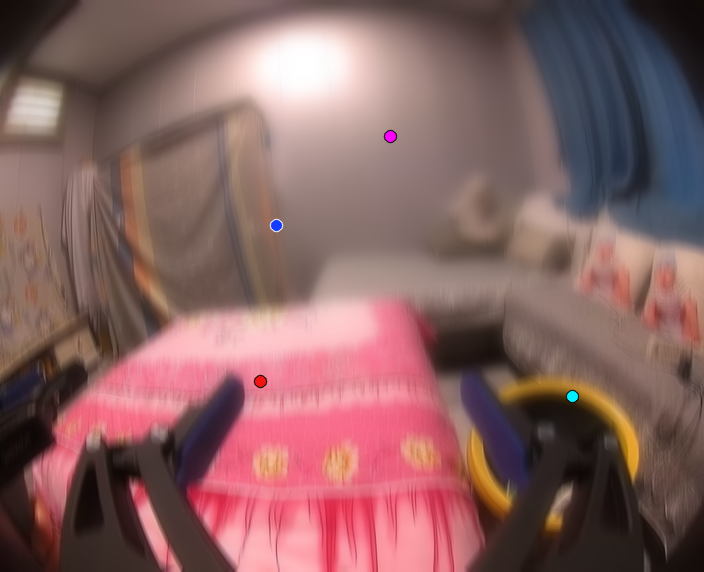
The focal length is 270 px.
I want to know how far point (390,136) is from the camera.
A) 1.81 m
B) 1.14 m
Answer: A
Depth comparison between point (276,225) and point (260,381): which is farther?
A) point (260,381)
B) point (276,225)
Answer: B
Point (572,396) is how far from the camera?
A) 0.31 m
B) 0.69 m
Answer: A
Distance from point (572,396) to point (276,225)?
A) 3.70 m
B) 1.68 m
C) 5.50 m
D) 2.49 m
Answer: B
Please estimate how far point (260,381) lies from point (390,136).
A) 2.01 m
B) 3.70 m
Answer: A
